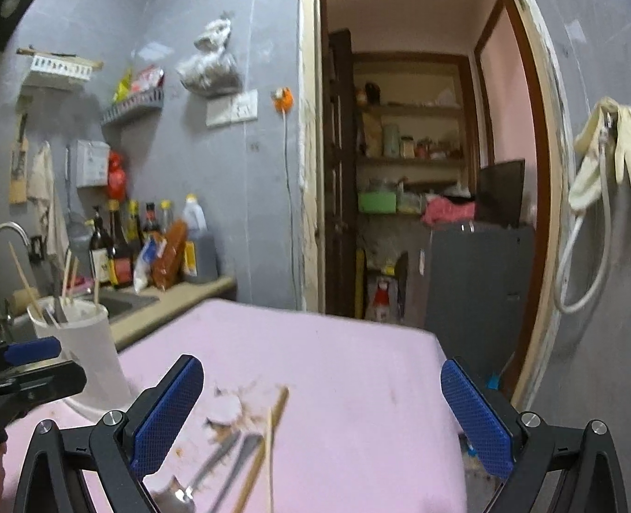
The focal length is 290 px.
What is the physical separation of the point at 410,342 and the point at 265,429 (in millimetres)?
277

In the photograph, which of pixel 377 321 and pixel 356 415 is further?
pixel 377 321

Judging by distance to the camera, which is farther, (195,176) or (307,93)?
(195,176)

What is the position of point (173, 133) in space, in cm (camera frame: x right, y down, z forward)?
(-47.3, -41.7, 81.0)

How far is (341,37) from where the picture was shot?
1.354 metres

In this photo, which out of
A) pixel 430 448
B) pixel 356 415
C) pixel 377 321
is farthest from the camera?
pixel 377 321

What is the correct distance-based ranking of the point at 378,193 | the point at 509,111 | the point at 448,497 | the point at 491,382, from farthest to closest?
the point at 378,193, the point at 509,111, the point at 491,382, the point at 448,497

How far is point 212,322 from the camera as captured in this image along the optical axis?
50.0 cm

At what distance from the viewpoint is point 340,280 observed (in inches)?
56.25

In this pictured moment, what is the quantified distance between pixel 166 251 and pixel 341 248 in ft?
2.951

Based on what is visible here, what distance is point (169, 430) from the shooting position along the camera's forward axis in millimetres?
70

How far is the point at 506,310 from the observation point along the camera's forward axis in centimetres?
98.2

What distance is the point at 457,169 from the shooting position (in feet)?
5.795

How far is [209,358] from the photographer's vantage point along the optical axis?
1.255 ft

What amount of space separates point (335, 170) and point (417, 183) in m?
0.699

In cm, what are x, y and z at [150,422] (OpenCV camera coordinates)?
(-4.8, 4.7, 6.2)

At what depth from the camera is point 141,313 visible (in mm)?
547

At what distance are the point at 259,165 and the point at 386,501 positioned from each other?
775mm

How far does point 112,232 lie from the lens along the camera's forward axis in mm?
707

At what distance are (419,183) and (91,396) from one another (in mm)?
1975

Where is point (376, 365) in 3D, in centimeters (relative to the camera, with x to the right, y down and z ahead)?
(8.5, 14.9, 36.8)

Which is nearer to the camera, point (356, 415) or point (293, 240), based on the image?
point (356, 415)

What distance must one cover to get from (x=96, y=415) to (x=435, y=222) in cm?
172.6
